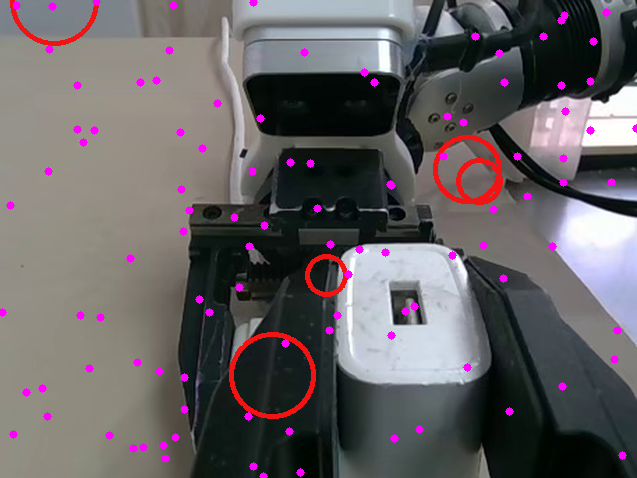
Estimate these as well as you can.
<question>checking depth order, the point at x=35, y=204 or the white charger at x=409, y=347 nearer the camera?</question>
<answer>white charger at x=409, y=347</answer>
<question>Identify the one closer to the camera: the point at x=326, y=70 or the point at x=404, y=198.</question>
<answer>point at x=326, y=70</answer>
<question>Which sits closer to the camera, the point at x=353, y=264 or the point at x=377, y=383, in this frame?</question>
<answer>point at x=377, y=383</answer>
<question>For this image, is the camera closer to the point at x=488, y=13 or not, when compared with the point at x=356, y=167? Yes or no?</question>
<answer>no</answer>
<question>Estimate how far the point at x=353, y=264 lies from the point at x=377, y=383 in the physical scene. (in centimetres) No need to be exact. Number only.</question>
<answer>3</answer>
